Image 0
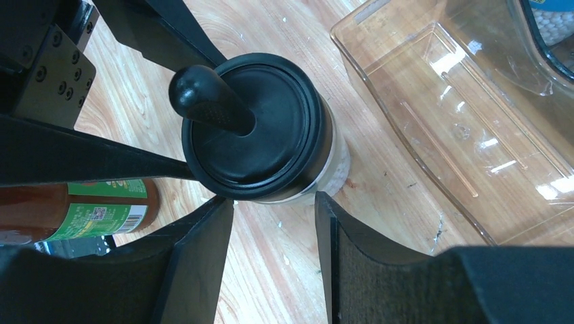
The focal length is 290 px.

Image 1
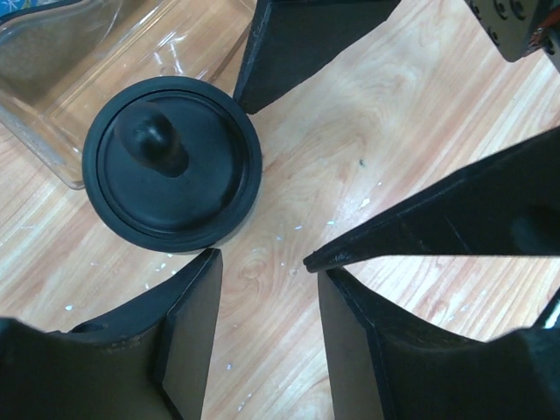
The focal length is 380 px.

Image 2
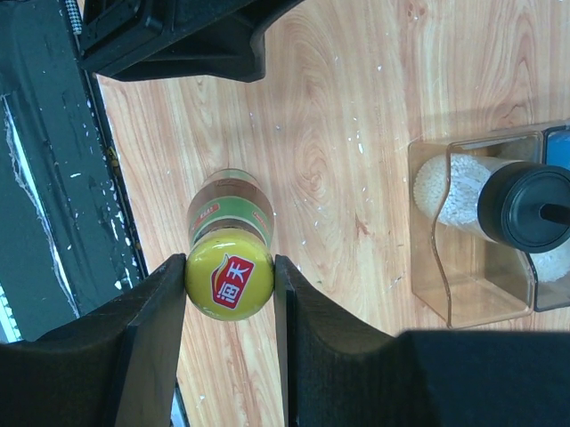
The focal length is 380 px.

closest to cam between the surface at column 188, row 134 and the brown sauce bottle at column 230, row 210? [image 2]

The brown sauce bottle at column 230, row 210 sits closer.

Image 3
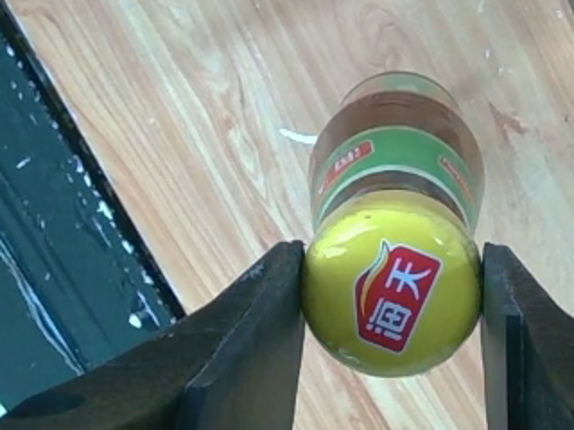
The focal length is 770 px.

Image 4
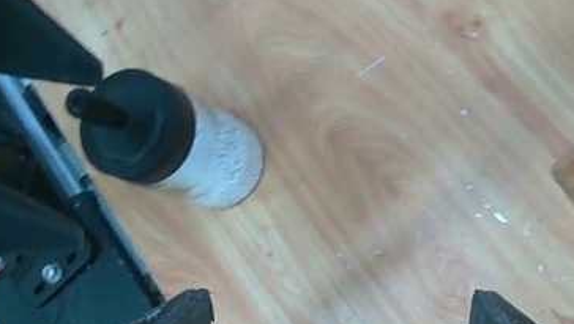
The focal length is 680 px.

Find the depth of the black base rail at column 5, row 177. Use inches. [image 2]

11.4 inches, roughly.

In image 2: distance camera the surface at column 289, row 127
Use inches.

Around 13.3 inches.

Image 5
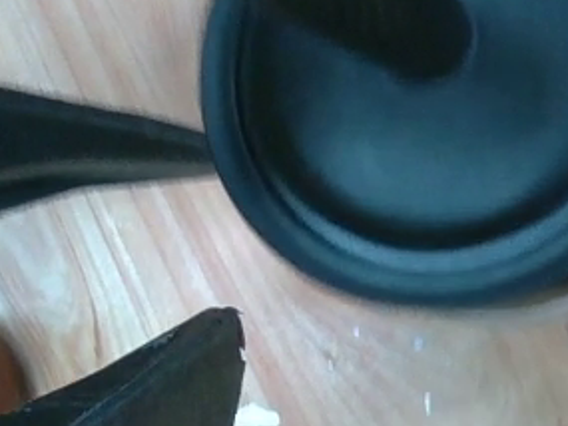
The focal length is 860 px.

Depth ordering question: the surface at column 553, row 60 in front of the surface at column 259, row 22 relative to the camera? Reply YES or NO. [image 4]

YES.

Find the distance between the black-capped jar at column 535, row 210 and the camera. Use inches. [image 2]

10.8 inches.

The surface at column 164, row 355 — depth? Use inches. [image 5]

The depth is 4.9 inches.

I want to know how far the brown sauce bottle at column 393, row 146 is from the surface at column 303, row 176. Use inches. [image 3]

That's roughly 9.4 inches.

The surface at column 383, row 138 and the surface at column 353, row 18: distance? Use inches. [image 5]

Somewhere around 1.0 inches.

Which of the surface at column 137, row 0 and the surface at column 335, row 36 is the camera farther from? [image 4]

The surface at column 137, row 0 is more distant.

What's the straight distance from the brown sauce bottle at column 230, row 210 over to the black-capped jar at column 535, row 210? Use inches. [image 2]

approx 8.6 inches

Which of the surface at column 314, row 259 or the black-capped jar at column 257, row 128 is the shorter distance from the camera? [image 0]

That's the black-capped jar at column 257, row 128.

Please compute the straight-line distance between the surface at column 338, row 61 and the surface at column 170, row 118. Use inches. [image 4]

Roughly 5.3 inches in a straight line.

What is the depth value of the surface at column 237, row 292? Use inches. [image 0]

About 8.7 inches from the camera.

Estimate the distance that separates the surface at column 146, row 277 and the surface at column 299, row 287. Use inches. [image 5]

Close to 1.8 inches.

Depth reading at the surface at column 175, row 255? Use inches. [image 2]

Estimated at 5.3 inches.

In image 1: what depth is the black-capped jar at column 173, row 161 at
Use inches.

Around 4.1 inches.

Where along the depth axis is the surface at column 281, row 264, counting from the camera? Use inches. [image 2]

5.0 inches or so.

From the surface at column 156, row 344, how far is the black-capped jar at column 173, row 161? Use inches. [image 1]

I get 2.0 inches.

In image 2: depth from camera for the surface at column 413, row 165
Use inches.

About 14.6 inches.

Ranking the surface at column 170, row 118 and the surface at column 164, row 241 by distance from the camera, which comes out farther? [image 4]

I think the surface at column 164, row 241.

